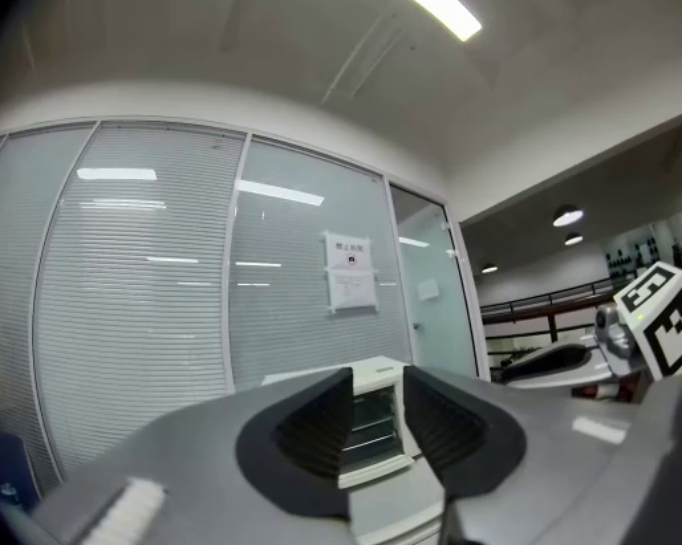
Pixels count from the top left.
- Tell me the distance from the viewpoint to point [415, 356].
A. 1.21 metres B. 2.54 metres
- A
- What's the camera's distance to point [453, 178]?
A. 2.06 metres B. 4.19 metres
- A
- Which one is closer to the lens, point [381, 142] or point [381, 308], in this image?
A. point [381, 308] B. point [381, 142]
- A
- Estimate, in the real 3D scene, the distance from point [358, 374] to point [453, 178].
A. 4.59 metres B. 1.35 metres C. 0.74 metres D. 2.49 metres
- D
